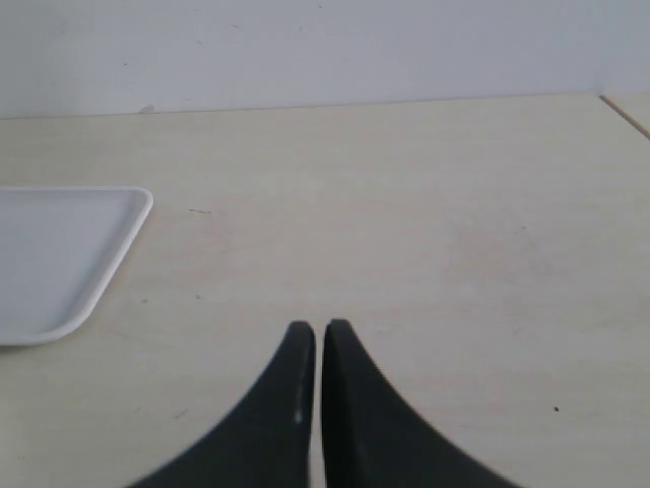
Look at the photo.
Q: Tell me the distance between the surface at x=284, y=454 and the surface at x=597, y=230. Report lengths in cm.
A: 44 cm.
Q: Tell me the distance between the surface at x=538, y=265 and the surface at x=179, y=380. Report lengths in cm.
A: 28 cm.
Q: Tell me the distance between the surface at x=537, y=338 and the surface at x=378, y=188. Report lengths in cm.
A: 22 cm.
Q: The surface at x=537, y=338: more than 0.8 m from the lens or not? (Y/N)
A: N.
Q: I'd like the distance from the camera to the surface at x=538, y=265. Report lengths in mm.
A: 397 mm.
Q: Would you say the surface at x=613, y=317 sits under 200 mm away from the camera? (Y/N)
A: N.
